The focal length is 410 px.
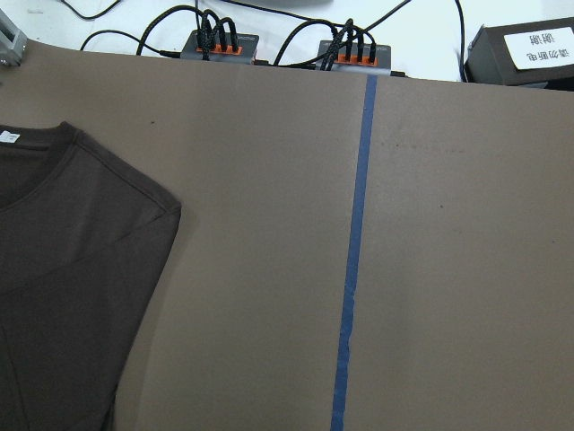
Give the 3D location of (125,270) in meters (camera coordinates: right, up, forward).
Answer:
(-0.148, -0.051, 0.378)

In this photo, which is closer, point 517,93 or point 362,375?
point 362,375

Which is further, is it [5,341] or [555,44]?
[555,44]

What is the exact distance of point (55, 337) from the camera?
362 millimetres

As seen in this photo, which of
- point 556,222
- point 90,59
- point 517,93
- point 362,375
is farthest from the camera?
point 90,59

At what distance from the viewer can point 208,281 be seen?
1.219 feet

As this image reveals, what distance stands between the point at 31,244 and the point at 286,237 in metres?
0.240

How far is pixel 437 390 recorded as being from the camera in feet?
1.101

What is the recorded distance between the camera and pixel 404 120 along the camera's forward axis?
0.410 m

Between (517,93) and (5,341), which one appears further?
(517,93)

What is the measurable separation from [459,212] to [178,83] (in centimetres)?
30.9

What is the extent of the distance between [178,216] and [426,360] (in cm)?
25.2

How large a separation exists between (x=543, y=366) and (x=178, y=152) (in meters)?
0.375

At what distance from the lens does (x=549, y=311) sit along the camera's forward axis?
0.350 m

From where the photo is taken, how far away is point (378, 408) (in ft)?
1.094

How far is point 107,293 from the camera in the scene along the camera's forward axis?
37.2cm

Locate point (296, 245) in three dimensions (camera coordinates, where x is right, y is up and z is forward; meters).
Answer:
(0.008, -0.029, 0.377)

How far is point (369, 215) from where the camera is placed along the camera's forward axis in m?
0.383

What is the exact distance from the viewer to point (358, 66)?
20.31 inches

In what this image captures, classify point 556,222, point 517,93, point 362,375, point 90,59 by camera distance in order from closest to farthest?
point 362,375 < point 556,222 < point 517,93 < point 90,59

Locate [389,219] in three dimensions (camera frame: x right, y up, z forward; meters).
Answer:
(0.093, -0.005, 0.381)

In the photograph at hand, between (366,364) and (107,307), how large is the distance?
231 millimetres

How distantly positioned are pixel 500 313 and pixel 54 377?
383 millimetres
